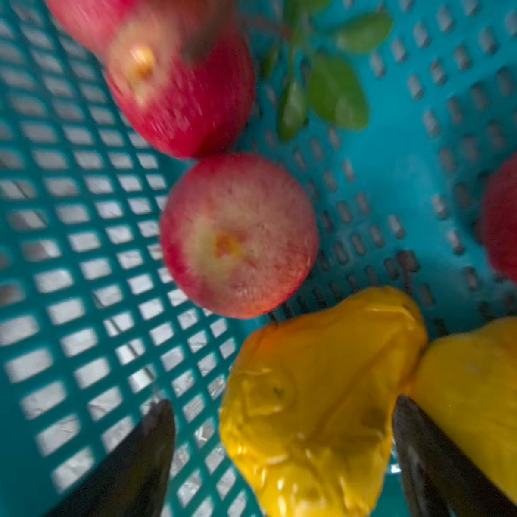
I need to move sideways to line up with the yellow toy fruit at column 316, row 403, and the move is 1.1 centimetres right.
